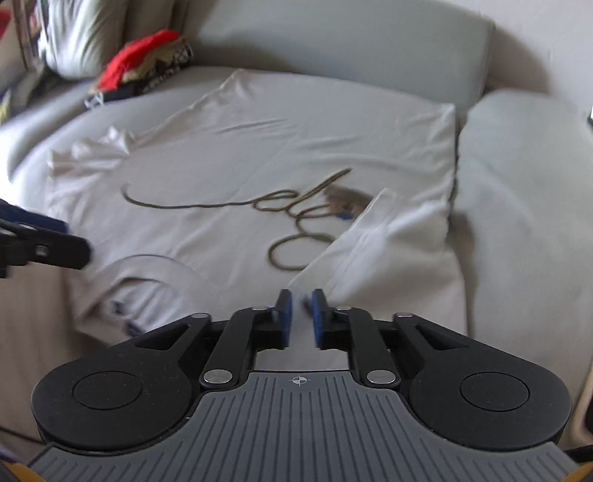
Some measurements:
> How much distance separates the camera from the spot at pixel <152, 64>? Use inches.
19 in.
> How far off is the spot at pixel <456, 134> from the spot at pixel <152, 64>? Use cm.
66 cm.
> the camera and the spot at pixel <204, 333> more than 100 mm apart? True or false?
False.
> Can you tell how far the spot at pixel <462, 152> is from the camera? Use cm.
33 cm.
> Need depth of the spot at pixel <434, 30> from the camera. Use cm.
38 cm.
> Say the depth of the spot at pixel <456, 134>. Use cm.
38 cm.
